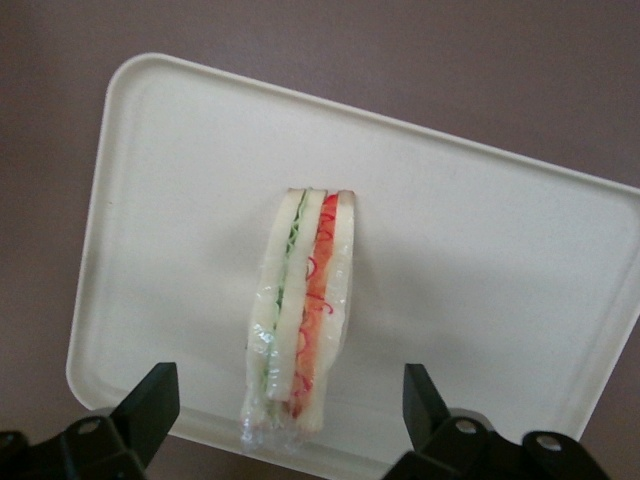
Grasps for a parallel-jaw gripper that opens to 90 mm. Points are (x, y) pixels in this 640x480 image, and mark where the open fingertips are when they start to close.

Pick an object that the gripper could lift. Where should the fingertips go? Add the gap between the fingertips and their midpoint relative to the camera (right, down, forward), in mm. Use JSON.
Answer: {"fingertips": [[239, 317], [361, 336]], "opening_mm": 75, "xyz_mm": [-14, 50, 236]}

